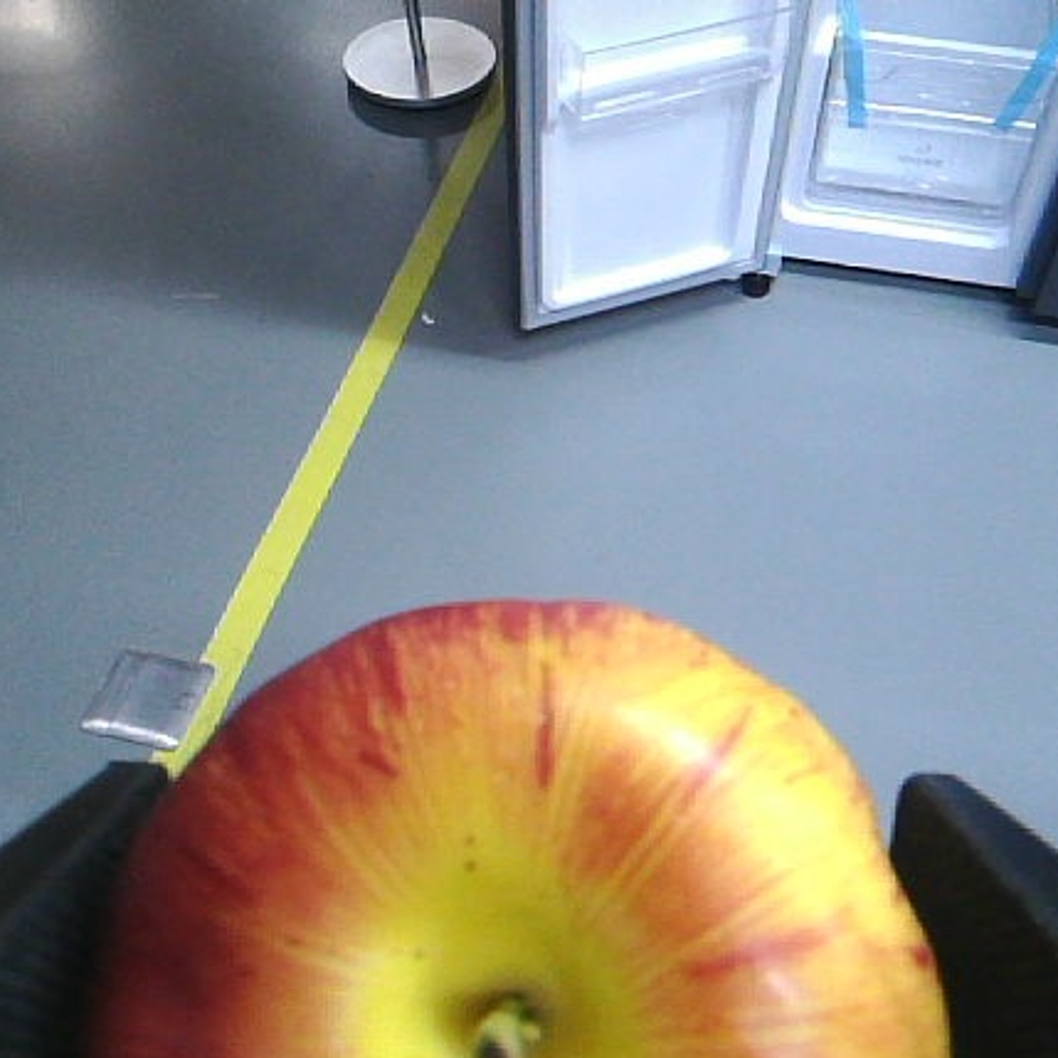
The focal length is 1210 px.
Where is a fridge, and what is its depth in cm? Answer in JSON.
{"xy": [704, 141], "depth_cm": 158.1}
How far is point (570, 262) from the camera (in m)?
1.664
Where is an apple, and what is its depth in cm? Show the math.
Location: (519, 898)
Endpoints: (117, 892), (901, 892)
Apparent span = 901 − 117 = 784 px
True span ≈ 6.4 cm
Distance from the camera = focal length × true span / apparent span = 1210 × 6.4 / 784 = 9.9 cm
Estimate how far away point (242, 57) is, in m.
2.295
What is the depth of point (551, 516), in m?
1.570
